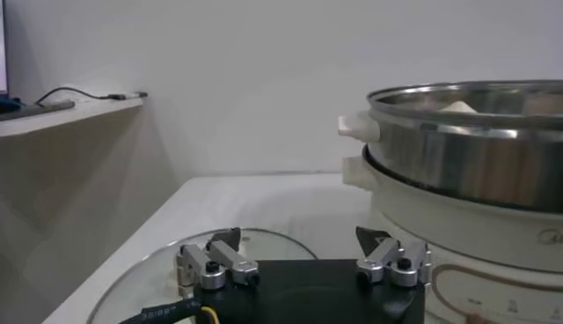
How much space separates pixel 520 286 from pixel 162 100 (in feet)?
2.387

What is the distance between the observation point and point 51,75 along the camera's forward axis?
0.708 meters

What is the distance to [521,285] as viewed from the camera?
242 millimetres

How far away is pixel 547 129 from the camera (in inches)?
7.83

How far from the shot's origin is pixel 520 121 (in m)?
0.204

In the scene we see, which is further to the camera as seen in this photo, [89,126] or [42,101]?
[89,126]

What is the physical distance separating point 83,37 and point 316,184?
646 millimetres

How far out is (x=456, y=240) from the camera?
263mm

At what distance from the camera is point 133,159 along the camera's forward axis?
75.9 cm

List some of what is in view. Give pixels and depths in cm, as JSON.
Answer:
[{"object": "steamer", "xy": [466, 142], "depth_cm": 22.9}]

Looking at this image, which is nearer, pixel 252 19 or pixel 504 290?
pixel 504 290

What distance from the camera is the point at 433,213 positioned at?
0.890 feet

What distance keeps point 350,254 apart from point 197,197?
0.364 metres

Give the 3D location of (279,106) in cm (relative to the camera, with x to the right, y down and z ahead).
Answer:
(-1.2, -13.6, 68.5)

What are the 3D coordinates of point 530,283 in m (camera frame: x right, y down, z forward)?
(0.206, 0.099, 0.239)

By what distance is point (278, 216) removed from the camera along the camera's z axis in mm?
538

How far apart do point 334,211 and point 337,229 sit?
60mm

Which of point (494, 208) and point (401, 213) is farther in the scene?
point (401, 213)
